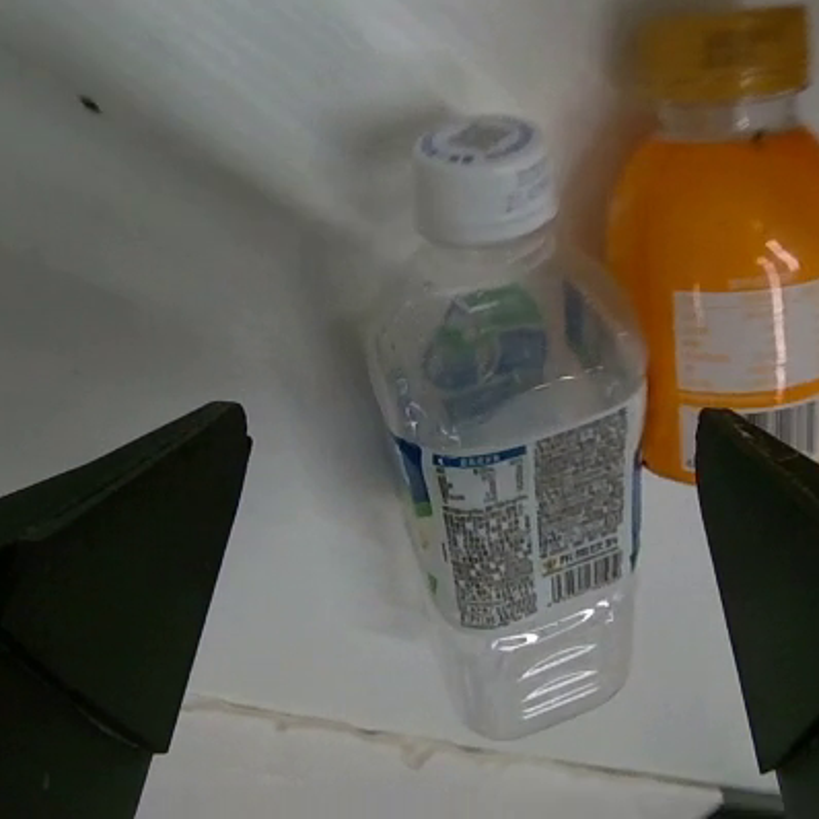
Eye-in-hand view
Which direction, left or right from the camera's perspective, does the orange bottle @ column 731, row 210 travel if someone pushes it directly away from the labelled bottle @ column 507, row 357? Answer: right
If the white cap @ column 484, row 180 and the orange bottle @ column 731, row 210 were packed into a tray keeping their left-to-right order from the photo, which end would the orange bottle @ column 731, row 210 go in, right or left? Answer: right
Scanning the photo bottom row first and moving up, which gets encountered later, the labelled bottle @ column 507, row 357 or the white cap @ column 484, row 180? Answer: the white cap
